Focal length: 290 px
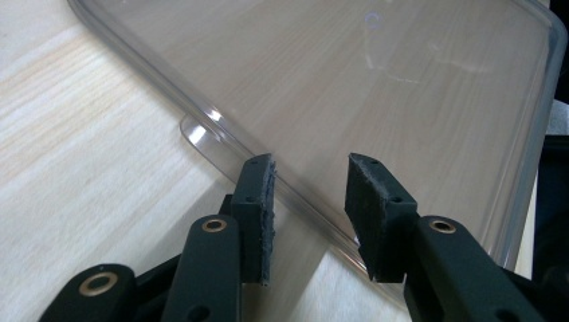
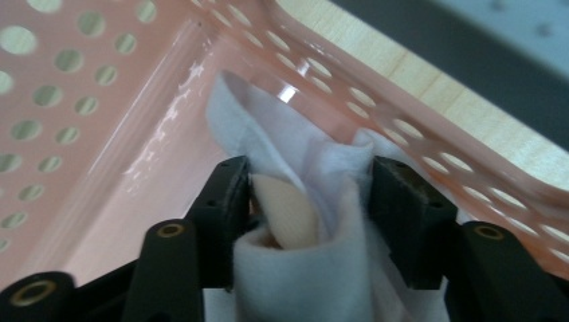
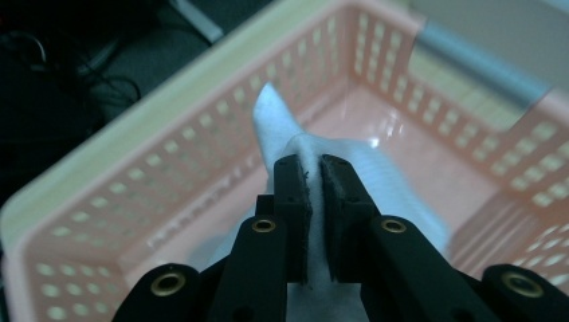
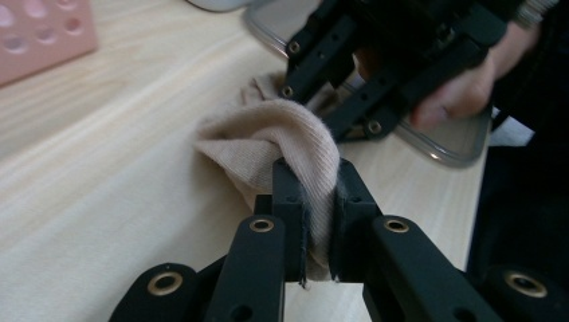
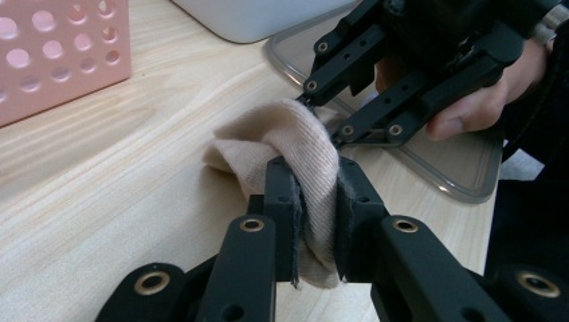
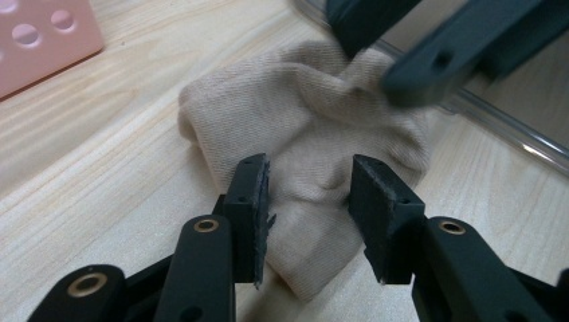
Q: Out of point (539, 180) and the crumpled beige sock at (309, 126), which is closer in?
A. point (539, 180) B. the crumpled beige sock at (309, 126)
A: B
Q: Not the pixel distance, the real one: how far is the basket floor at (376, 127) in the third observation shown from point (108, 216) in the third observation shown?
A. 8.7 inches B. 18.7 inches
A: A
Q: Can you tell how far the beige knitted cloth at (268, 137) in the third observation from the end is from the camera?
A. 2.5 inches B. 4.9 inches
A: B
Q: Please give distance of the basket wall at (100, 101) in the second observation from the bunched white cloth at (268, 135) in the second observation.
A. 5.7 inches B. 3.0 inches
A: B
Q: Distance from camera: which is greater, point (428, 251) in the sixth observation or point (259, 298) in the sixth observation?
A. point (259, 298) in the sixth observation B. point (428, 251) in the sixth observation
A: A
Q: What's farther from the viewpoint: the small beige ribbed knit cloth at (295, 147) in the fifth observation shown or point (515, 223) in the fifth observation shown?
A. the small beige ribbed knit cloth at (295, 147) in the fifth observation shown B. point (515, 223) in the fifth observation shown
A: B
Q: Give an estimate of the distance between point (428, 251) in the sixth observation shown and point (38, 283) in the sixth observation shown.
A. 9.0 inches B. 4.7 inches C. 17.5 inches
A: B
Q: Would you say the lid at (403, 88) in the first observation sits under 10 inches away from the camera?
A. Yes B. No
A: A
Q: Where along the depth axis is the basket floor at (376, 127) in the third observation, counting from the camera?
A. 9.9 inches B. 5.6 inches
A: A
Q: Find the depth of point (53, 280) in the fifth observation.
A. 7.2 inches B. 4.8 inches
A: B
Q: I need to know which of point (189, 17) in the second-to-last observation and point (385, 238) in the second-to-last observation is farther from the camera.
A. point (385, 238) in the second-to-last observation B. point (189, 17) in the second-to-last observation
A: B
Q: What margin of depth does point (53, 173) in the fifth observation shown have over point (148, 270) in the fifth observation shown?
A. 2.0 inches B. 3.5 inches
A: B
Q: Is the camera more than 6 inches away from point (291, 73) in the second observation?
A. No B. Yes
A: A
